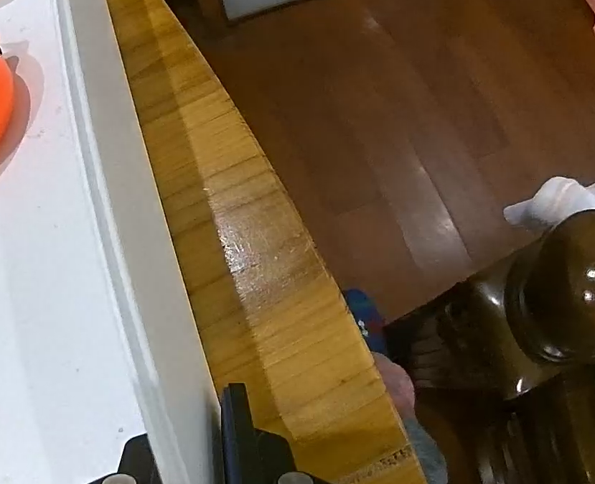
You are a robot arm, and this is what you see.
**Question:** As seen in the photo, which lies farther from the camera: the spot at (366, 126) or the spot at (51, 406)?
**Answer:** the spot at (366, 126)

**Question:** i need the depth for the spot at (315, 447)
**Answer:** 140 mm

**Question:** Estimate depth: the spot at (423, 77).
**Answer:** 952 mm

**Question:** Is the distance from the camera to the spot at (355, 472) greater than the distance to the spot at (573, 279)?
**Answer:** no

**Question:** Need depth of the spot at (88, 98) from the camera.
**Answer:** 81 mm

